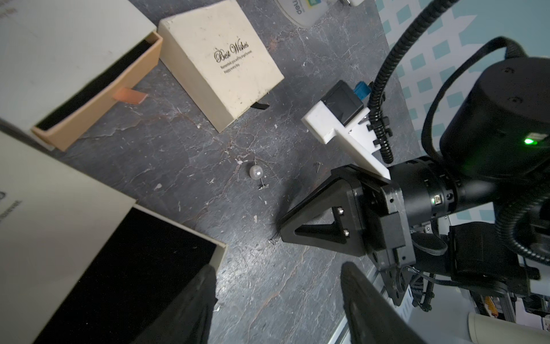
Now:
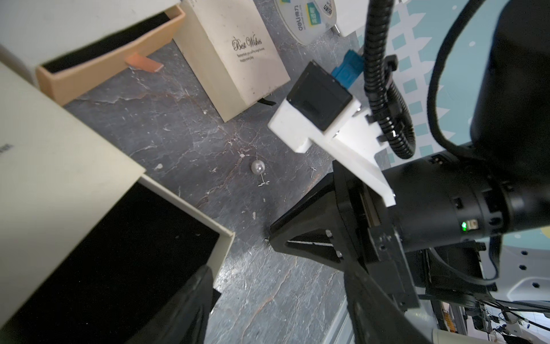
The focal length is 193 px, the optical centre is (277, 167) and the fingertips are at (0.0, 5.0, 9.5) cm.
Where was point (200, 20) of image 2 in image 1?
[178, 41]
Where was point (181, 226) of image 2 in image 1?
[179, 242]
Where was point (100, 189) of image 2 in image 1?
[97, 224]
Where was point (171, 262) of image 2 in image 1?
[171, 274]
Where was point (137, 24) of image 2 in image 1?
[116, 62]
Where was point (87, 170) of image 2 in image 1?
[84, 209]
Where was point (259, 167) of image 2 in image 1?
[258, 172]
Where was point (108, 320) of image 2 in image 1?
[120, 326]
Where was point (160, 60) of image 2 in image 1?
[150, 85]
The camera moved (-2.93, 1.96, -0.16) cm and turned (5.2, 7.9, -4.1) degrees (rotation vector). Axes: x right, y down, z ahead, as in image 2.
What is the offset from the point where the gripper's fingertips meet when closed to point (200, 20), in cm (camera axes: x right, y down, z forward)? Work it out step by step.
Match in image 1: (178, 41)
Lens distortion: small
With the camera's turn undone = (178, 41) rotated by (-5.2, -7.9, 4.1) degrees = (158, 48)
Shift in x = 158 − 200 = -42 px
Pixels from centre = 158 − 277 = -119 px
Depth = (focal length × move right − pixels from centre × move ahead) ÷ shift = (193 × (-2.93) − (-119) × (-0.16)) ÷ (-42) = (-565.49 − 19.04) ÷ (-42) = -584.53 ÷ (-42) = 13.9 cm
Right of the camera ≈ -5.5 cm
Down from the camera ≈ -9.9 cm
Offset = (right, down, depth) − fingertips = (-5.5, -9.9, 13.9) − (0.0, 5.0, 9.5) = (-5.5, -14.9, 4.4) cm
Is that point where the fingertips would close? no
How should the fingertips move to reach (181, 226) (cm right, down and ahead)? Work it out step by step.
Match in image 1: (179, 242)
Lens distortion: small
With the camera's turn undone = (179, 242) rotated by (-5.2, -7.9, 4.1) degrees = (131, 262)
Shift in x = 131 − 181 = -50 px
Pixels from centre = 131 − 277 = -146 px
Depth = (focal length × move right − pixels from centre × move ahead) ÷ shift = (193 × (-2.93) − (-146) × (-0.16)) ÷ (-50) = (-565.49 − 23.36) ÷ (-50) = -588.85 ÷ (-50) = 11.8 cm
Right of the camera ≈ -5.9 cm
Down from the camera ≈ 3.4 cm
Offset = (right, down, depth) − fingertips = (-5.9, 3.4, 11.8) − (0.0, 5.0, 9.5) = (-5.9, -1.6, 2.3) cm
Is that point where the fingertips would close? no
